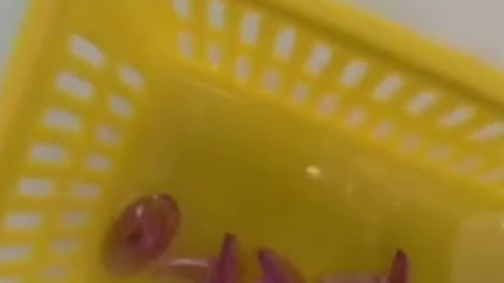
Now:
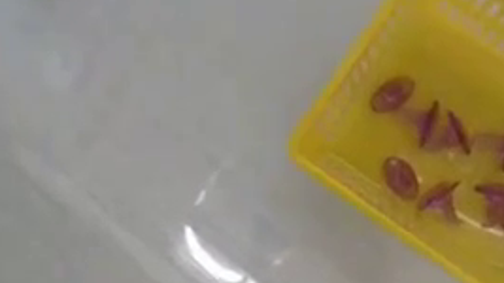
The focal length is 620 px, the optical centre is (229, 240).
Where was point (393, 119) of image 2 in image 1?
[153, 281]
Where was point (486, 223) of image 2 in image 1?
out of view
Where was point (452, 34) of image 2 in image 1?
[228, 95]
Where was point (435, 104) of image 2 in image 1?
[227, 242]
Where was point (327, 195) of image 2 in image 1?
out of view
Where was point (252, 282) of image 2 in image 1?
out of view
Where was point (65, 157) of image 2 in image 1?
out of view
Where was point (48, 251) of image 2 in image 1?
out of view
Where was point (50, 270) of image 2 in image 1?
out of view
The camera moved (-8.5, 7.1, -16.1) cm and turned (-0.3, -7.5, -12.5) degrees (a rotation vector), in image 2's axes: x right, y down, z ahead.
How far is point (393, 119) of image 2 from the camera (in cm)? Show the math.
Match in image 1: (153, 281)
Lens distortion: small
With the camera's turn undone = (153, 281) rotated by (0.3, 7.5, 12.5) degrees = (227, 269)
Parallax in x = 227 - 393 = -166 px
Pixels from centre = 227 - 229 = -2 px
Depth = (focal length * move right - pixels from centre * move ahead) / parallax = (620 * (-8.5) - (-2) * (-16.1)) / (-166) = (-5270 - 32.2) / (-166) = -5302.2 / (-166) = 31.9 cm
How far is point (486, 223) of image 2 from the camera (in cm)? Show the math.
Match in image 1: out of view, so can't triangulate
Depth ~ 31.6 cm
